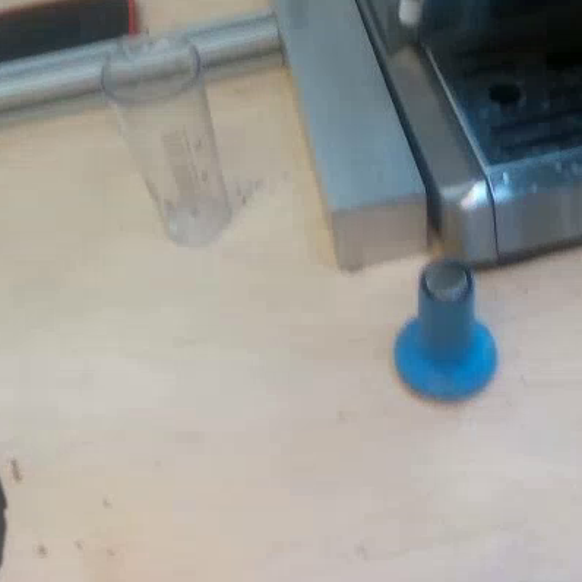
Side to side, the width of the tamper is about 4.3 cm.
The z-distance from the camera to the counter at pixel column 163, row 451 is 43.9 cm.
